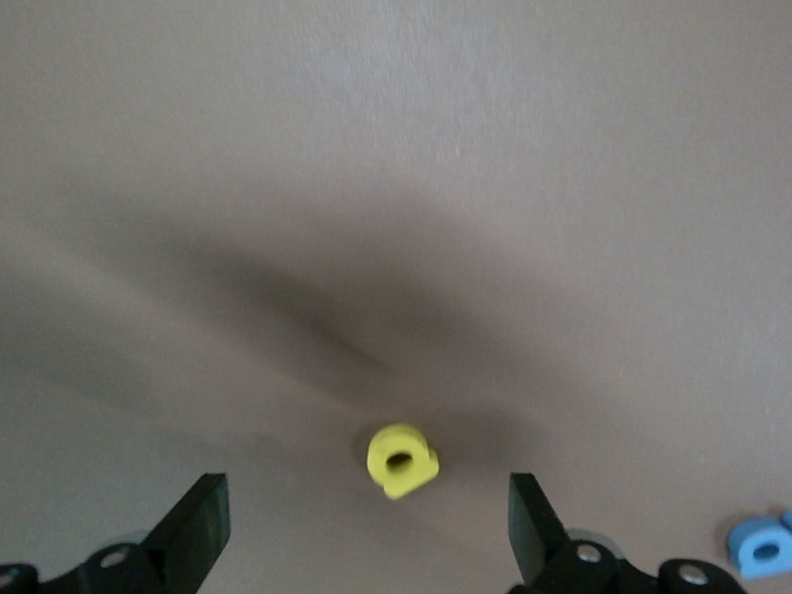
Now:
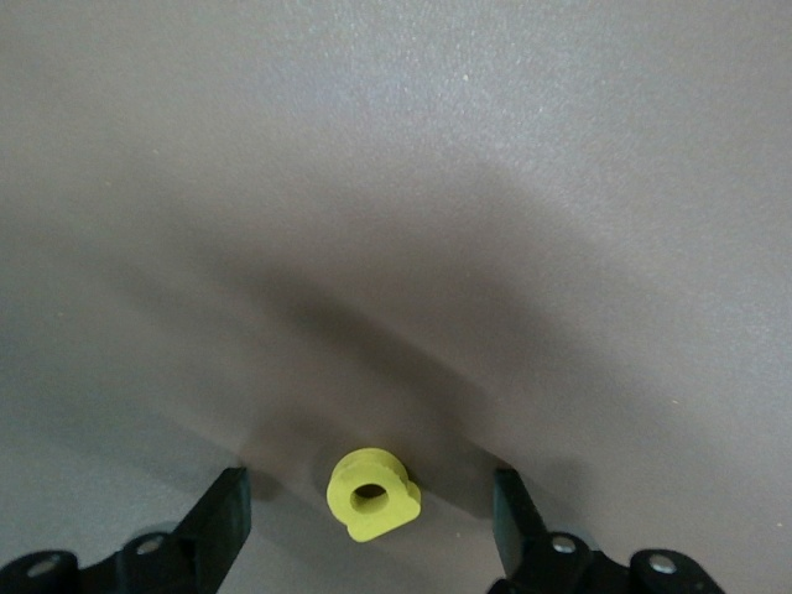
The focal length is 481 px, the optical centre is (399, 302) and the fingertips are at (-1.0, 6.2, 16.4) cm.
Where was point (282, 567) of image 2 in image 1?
[331, 523]
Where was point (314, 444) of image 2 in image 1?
[351, 421]
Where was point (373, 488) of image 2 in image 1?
[402, 455]
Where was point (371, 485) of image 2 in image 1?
[401, 453]
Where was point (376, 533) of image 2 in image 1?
[406, 491]
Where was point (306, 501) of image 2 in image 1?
[349, 467]
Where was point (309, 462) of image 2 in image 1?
[351, 437]
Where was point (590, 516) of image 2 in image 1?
[560, 472]
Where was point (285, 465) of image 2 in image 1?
[328, 440]
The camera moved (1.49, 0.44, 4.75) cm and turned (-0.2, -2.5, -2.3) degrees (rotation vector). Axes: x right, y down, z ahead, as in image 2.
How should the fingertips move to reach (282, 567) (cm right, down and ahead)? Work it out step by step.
Same point in image 1: (331, 523)
Lens distortion: small
Without the rotation = (331, 523) rotated by (0.2, 2.5, 2.3) degrees = (344, 517)
Shift in x = 344 - 282 = 62 px
Pixels from centre = 344 - 399 = -55 px
Depth = (focal length * move right - pixels from centre * move ahead) / shift = (481 * 1.49 - (-55) * 4.75) / 62 = (716.69 - (-261.25)) / 62 = 977.94 / 62 = 15.8 cm
Right of the camera = (x - centre x) * depth / focal length = (282 - 399) * 15.8 / 481 = -3.8 cm
Down from the camera = (y - centre y) * depth / focal length = (567 - 302) * 15.8 / 481 = 8.7 cm
From the fingertips = (right, down, depth) - fingertips = (-3.8, 8.7, 15.8) - (-1.0, 6.2, 16.4) = (-2.8, 2.5, -0.6) cm
Between the fingers? no
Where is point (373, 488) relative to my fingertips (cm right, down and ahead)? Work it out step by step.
Same point in image 1: (402, 455)
Lens distortion: small
Without the rotation = (402, 455) rotated by (0.2, 2.5, 2.3) degrees = (417, 454)
Shift in x = 417 - 373 = 44 px
Pixels from centre = 417 - 399 = 18 px
Depth = (focal length * move right - pixels from centre * move ahead) / shift = (481 * 1.49 - 18 * 4.75) / 44 = (716.69 - 85.5) / 44 = 631.19 / 44 = 14.3 cm
Right of the camera = (x - centre x) * depth / focal length = (373 - 399) * 14.3 / 481 = -0.8 cm
Down from the camera = (y - centre y) * depth / focal length = (488 - 302) * 14.3 / 481 = 5.5 cm
From the fingertips = (right, down, depth) - fingertips = (-0.8, 5.5, 14.3) - (-1.0, 6.2, 16.4) = (0.2, -0.7, -2.1) cm
Between the fingers? yes
